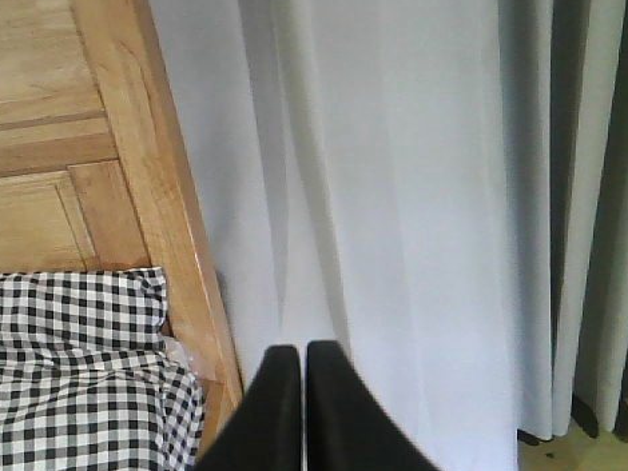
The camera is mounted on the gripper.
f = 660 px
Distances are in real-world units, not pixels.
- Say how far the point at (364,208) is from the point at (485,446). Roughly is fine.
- 44 cm
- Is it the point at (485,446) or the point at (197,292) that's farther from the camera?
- the point at (485,446)
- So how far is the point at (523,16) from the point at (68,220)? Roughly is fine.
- 64 cm
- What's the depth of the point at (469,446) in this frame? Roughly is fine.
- 103 cm
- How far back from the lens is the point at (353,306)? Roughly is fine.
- 90 cm
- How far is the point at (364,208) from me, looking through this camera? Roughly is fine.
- 87 cm
